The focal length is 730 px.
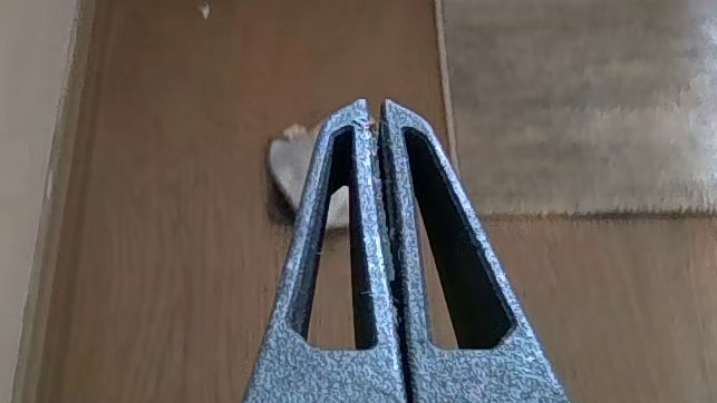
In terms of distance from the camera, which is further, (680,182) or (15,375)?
(680,182)

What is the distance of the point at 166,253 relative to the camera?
75.4cm

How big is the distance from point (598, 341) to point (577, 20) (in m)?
0.380

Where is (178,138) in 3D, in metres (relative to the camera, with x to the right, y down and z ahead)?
(-0.203, -0.070, 0.804)

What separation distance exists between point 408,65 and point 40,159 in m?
0.419

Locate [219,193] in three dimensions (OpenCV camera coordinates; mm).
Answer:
(-153, -9, 782)

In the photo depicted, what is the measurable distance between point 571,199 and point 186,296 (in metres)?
0.416

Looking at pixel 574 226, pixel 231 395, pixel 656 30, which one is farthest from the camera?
pixel 656 30

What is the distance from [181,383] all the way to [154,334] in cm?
5.6

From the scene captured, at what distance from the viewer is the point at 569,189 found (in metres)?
0.793

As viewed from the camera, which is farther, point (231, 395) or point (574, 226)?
point (574, 226)

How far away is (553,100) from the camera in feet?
2.738

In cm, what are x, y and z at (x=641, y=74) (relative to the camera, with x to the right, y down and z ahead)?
(32.3, -14.7, 85.2)

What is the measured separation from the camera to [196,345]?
0.721m

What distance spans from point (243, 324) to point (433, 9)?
43.8 centimetres

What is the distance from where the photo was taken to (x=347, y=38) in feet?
2.834

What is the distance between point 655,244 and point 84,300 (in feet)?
1.948

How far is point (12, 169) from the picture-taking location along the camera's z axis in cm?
61.4

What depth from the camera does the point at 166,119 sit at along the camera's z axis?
81.2 cm

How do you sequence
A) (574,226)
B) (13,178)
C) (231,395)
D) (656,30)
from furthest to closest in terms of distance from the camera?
(656,30)
(574,226)
(231,395)
(13,178)

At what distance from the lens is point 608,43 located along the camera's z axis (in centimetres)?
86.7

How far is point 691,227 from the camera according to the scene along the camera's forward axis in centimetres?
79.3

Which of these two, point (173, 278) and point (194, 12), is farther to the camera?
point (194, 12)
